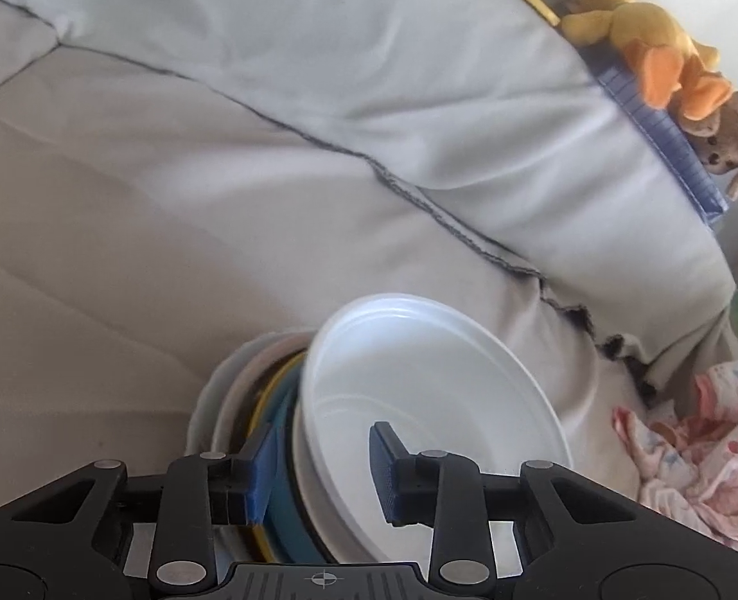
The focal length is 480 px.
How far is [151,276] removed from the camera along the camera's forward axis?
280mm

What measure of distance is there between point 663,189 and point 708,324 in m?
0.322

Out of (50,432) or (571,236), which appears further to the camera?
(571,236)

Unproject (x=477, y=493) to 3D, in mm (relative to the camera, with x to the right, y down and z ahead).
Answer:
(22, 37, 85)

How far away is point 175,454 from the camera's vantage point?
228 mm

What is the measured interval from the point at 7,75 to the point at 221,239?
0.917ft

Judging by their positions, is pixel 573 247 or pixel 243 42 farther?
pixel 573 247

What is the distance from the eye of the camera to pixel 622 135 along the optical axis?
0.549 m

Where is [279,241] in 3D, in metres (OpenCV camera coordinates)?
(-0.070, -0.047, 0.372)

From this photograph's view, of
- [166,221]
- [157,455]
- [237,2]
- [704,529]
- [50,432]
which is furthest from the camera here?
[704,529]

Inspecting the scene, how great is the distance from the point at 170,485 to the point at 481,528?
5.8cm

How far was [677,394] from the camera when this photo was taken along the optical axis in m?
0.723

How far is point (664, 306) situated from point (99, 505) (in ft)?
2.865

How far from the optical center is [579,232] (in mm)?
628

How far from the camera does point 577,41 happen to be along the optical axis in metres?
0.491

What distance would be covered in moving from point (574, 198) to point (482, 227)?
0.136m

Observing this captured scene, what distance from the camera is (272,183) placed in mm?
406

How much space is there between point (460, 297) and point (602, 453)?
274 mm

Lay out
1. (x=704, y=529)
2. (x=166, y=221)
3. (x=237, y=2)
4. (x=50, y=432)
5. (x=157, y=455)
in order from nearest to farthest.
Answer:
(x=50, y=432) → (x=157, y=455) → (x=166, y=221) → (x=237, y=2) → (x=704, y=529)

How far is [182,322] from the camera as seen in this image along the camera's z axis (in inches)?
10.85

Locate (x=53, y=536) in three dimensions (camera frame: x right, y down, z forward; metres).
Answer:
(-0.049, 0.038, 0.057)

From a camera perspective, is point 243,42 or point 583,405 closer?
point 243,42

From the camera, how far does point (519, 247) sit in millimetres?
641
